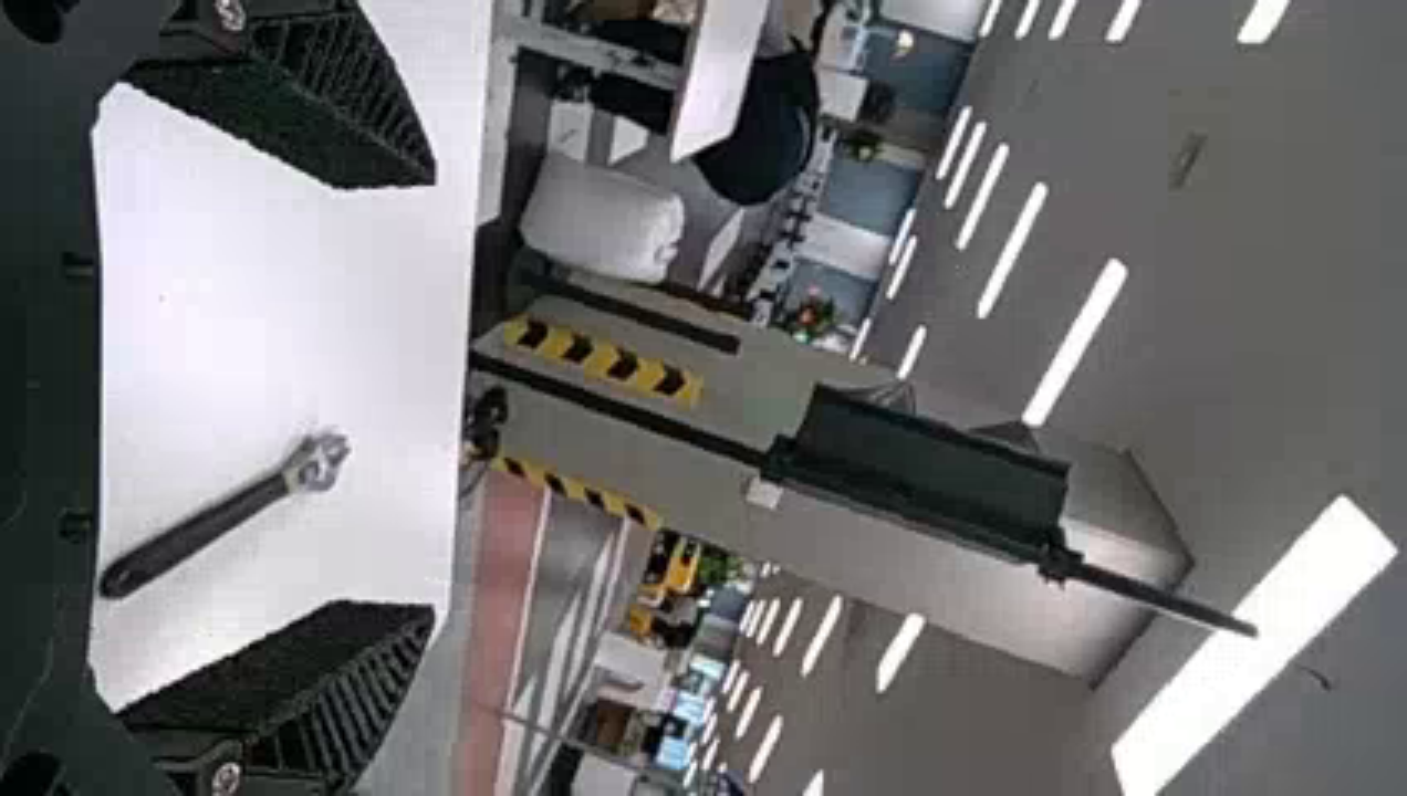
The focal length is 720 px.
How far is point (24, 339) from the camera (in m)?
0.101
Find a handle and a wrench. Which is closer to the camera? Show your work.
Handle: pixel (157, 555), depth ~ 40.8 cm
Wrench: pixel (306, 475), depth ~ 52.2 cm
Compare the depths: 40.8 < 52.2
Closer to the camera: handle
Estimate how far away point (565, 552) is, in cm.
577.2
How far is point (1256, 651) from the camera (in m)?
2.107
